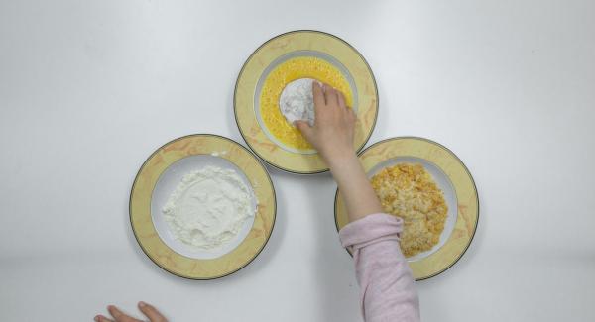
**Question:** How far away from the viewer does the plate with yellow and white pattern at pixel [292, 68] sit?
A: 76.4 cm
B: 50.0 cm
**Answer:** A

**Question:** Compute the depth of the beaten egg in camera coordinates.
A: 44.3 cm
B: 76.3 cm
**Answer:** B

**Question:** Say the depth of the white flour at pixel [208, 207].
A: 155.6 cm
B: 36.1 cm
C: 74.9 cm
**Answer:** C

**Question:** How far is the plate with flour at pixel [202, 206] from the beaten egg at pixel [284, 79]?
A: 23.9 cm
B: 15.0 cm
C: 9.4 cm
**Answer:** A

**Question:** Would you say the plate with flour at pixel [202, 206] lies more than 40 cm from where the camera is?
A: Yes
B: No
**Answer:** A

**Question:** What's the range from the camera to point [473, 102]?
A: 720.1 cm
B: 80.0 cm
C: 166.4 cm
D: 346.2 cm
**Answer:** B

